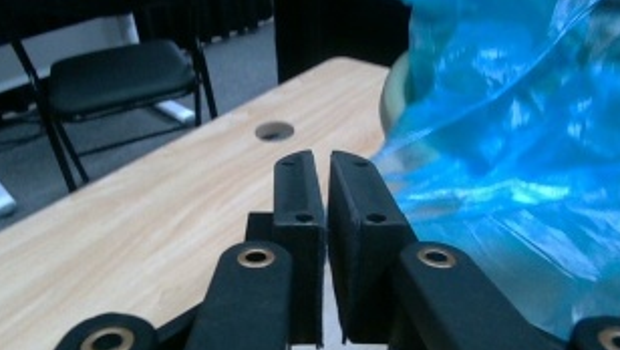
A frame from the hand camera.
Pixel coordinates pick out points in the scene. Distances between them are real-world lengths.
The vector from point [224, 99] to point [3, 163] has a length of 3.1 ft.
Of point [51, 129] and point [224, 99], the shallower in depth is point [51, 129].
The distance between the lens and point [244, 59] is 7.8 ft.
The range from the camera to point [89, 49] is 5.8 ft.
